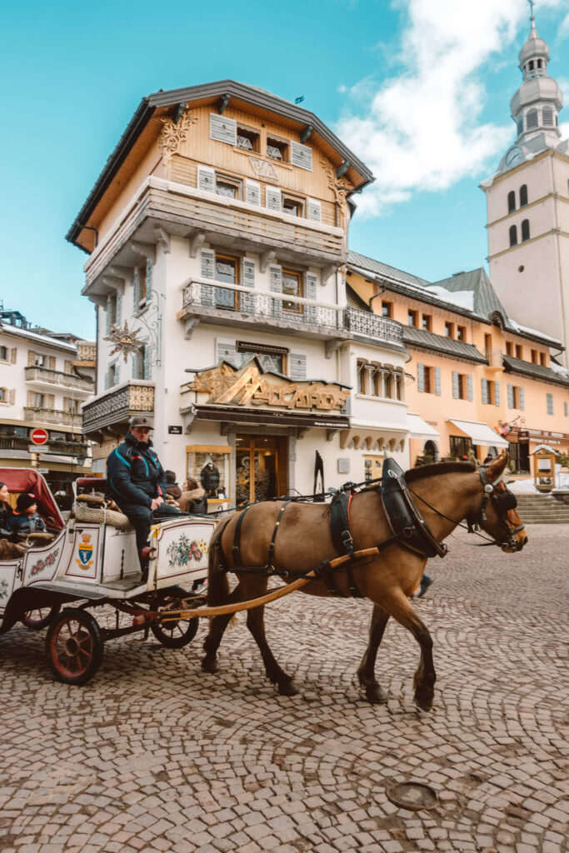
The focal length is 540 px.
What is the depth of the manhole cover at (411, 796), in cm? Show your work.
Edge pixels: (387, 796), (437, 796)
Actual size: about 29.0 cm
Apparent size = 437 - 387 = 50 px
Depth = focal length * actual size / apparent size = 540 * 29.0 / 50 = 313.2 cm
